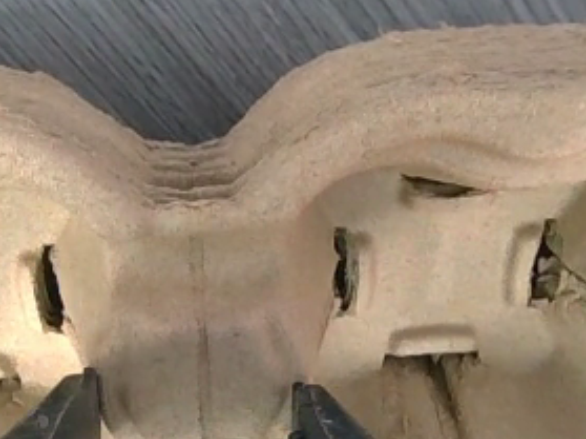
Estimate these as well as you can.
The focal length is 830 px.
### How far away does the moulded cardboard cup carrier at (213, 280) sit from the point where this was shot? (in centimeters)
13.5 cm

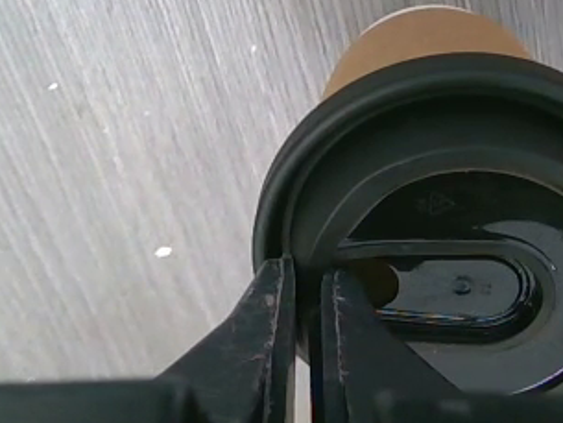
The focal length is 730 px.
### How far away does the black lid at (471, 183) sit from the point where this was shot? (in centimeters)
13.1 cm

